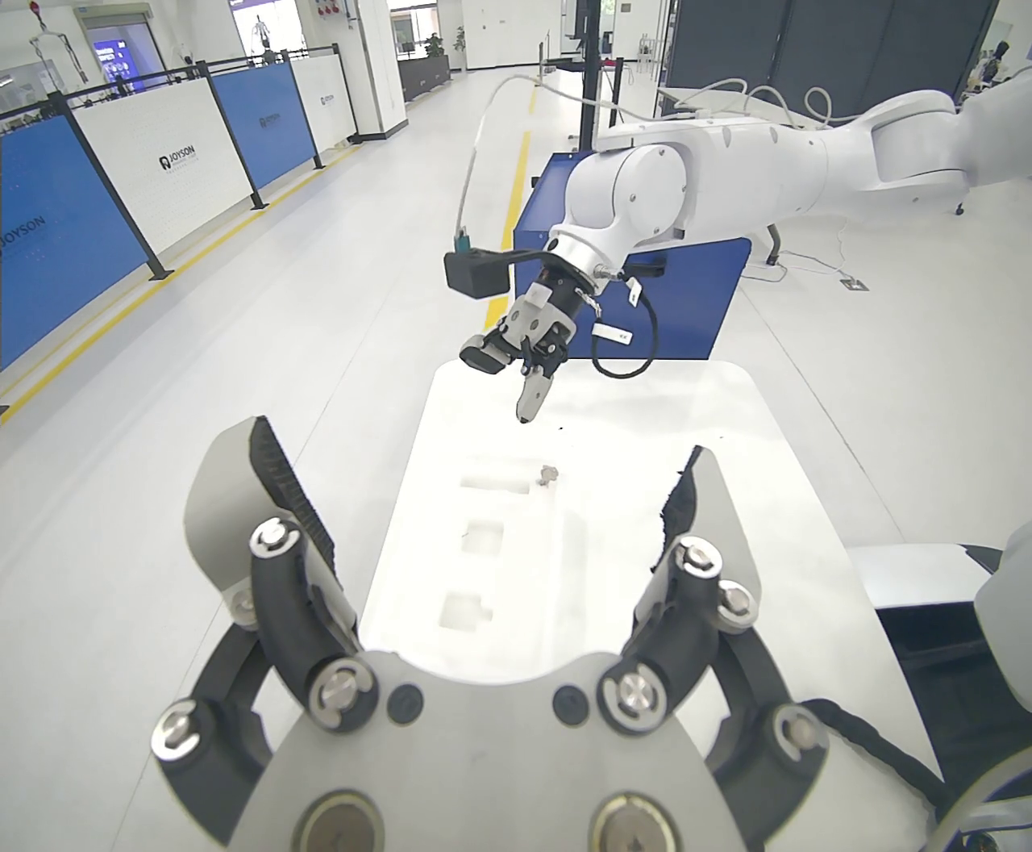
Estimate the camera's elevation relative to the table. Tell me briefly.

The lens's height over the table is 18.3 inches.

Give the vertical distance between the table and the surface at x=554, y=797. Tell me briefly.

Measured up from the table, the surface at x=554, y=797 is at 15.5 inches.

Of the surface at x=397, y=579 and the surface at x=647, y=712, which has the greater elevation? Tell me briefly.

Of the surface at x=397, y=579 and the surface at x=647, y=712, the surface at x=647, y=712 is higher.

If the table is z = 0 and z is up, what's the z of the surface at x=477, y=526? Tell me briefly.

Relative to the table, the height of the surface at x=477, y=526 is 1.1 inches.

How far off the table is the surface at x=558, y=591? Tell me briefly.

The surface at x=558, y=591 is 1.3 inches above the table.

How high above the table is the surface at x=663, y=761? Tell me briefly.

The surface at x=663, y=761 is 15.5 inches above the table.

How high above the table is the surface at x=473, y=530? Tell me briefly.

Measured up from the table, the surface at x=473, y=530 is at 1.1 inches.

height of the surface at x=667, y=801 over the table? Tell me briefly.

Relative to the table, the height of the surface at x=667, y=801 is 15.5 inches.

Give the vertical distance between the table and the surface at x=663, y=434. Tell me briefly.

The surface at x=663, y=434 is 0.0 inches above the table.

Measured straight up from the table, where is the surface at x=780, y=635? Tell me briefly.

Relative to the table, the height of the surface at x=780, y=635 is 0.0 inches.

